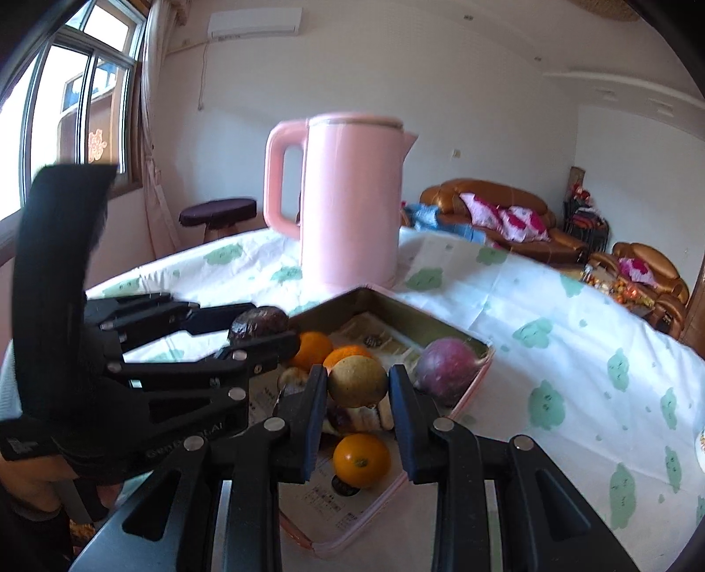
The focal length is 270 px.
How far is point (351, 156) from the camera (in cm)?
27.1
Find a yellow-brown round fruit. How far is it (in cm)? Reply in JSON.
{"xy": [358, 380], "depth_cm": 11.2}
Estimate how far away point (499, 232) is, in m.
2.09
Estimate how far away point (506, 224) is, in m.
2.19
